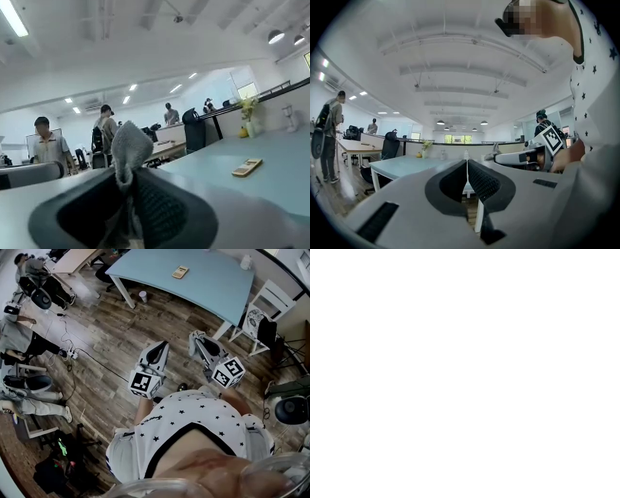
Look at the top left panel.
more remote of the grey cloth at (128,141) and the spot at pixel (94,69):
spot at pixel (94,69)
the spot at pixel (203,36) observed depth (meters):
3.74
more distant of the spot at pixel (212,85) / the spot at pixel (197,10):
spot at pixel (212,85)
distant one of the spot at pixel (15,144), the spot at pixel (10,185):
spot at pixel (15,144)
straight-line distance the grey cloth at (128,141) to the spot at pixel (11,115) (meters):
4.48
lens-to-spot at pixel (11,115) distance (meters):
2.66
